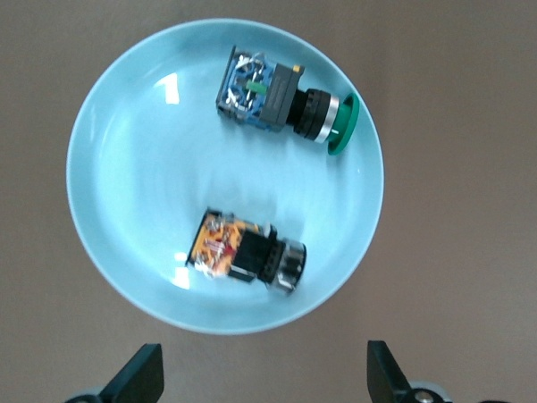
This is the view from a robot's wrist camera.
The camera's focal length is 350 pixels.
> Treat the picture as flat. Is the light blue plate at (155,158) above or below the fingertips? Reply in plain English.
The light blue plate at (155,158) appears above the fingertips in the picture.
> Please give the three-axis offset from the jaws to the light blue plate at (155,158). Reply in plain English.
My fingers reach the light blue plate once I move 70 millimetres left, 94 millimetres up and 54 millimetres forward.
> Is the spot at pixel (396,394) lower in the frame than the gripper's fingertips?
Yes.
